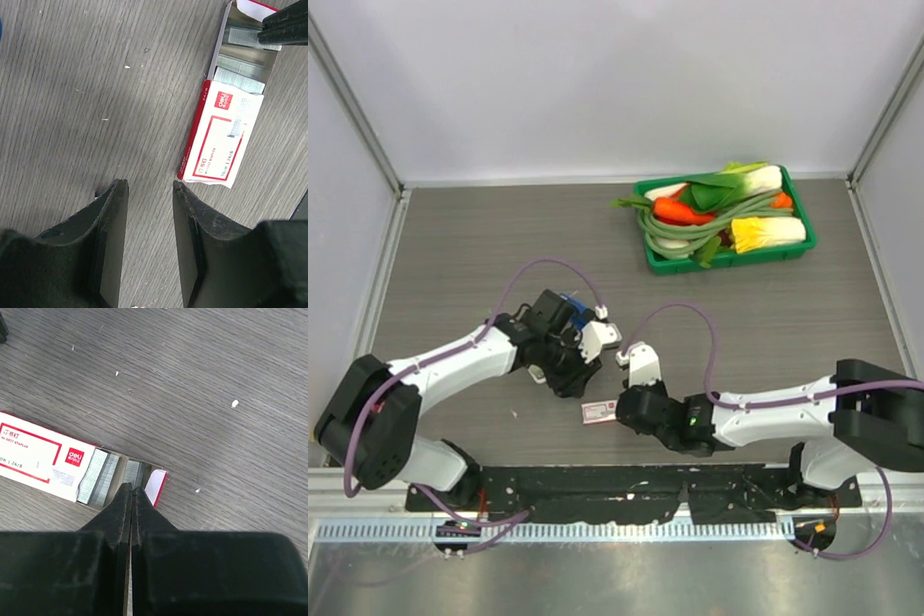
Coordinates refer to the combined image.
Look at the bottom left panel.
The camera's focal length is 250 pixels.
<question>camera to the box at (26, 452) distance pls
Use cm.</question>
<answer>15.4cm</answer>
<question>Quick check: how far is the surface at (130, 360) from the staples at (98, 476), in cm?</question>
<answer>7.9cm</answer>
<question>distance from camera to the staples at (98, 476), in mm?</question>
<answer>158mm</answer>
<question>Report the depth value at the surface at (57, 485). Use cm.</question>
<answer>15.5cm</answer>
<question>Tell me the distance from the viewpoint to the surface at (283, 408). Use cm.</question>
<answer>16.9cm</answer>
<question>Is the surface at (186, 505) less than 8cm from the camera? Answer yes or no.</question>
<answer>no</answer>
